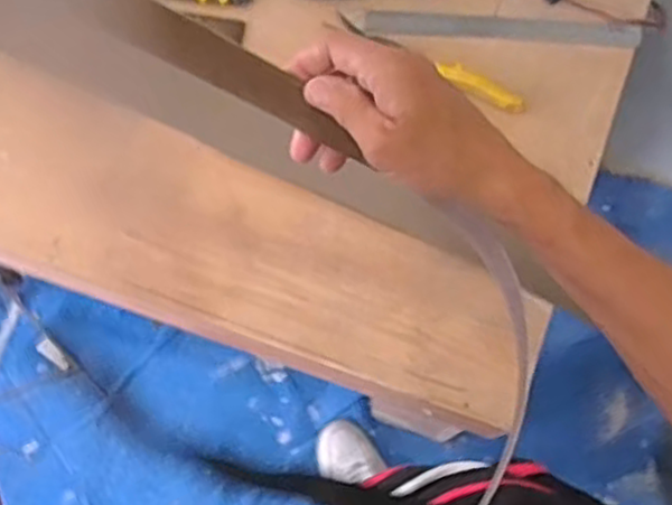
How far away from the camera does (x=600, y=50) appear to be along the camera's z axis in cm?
92.8

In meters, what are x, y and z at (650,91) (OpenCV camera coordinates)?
(0.527, -0.267, 1.351)

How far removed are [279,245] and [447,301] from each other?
0.631ft

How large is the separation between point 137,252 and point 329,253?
0.21 meters

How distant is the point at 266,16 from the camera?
3.097 feet

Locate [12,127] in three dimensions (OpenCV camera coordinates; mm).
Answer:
(-362, -138, 917)

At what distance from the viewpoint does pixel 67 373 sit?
4.728 ft

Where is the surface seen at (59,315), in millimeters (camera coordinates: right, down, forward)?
(-505, 119, 1470)

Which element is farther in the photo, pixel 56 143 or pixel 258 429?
pixel 258 429

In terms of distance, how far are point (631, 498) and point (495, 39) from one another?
0.86 m

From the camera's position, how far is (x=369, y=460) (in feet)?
4.46

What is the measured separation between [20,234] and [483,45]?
55.2cm

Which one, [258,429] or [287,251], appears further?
[258,429]

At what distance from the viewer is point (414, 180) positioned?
0.43 meters

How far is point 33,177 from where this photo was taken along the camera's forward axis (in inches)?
35.30

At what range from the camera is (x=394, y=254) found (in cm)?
87.6

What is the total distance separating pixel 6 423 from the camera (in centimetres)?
140.3

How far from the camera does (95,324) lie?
1.47 meters

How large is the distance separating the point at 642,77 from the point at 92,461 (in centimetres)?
114.8

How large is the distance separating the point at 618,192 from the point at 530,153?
2.538 ft
